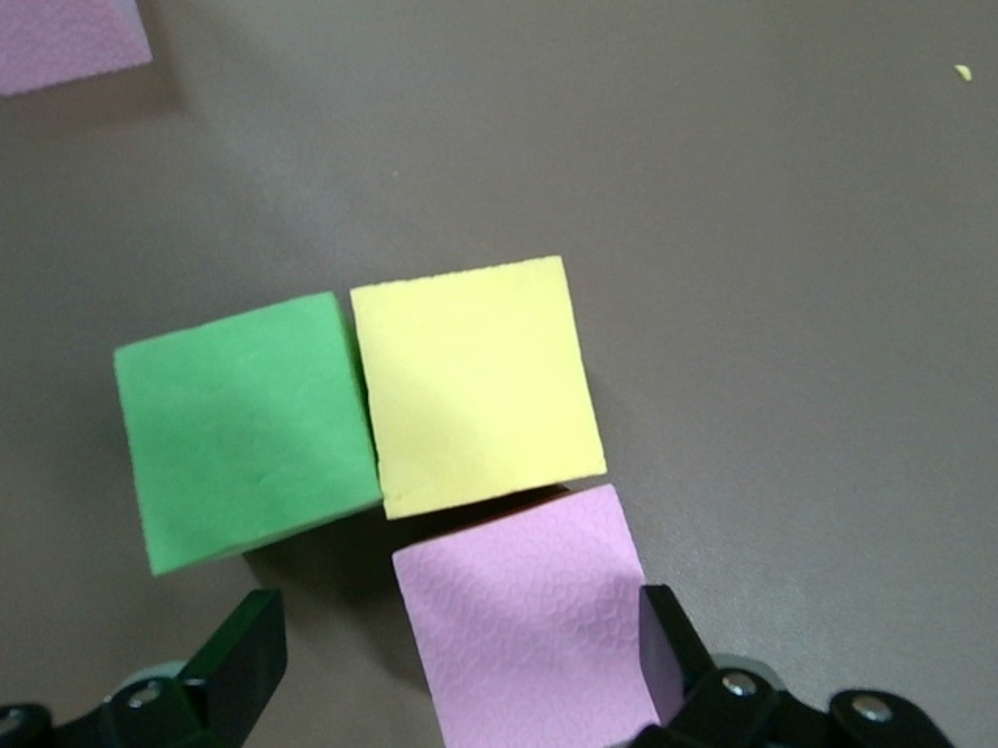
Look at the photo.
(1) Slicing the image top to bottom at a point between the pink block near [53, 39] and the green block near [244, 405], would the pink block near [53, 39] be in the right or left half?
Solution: left
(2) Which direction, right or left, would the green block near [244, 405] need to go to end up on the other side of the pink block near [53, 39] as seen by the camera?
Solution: left
